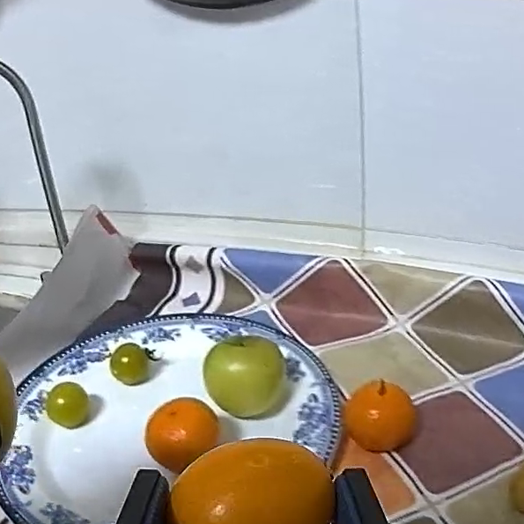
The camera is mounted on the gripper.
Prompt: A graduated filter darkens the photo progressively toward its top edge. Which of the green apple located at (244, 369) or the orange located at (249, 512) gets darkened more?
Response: the green apple

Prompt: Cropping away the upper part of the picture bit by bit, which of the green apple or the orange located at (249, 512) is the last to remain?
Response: the orange

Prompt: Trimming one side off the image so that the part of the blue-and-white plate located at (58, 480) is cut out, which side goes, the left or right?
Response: left

